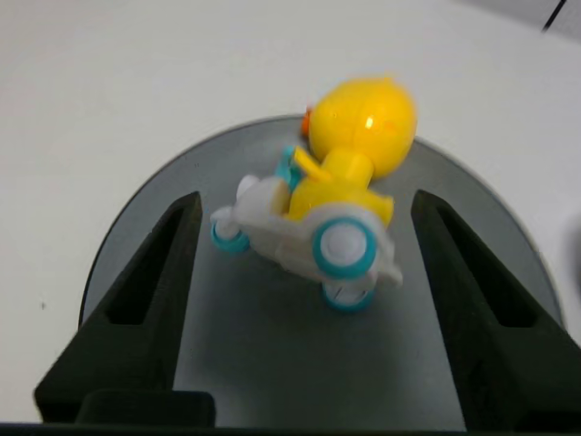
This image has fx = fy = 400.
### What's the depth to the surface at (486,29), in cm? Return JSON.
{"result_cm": 37.3}

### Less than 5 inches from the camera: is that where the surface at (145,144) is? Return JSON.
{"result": false}

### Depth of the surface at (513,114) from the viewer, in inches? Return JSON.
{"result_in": 12.9}

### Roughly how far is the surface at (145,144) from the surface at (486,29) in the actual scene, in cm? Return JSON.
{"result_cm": 32.4}

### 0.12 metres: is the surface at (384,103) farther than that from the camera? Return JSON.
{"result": true}

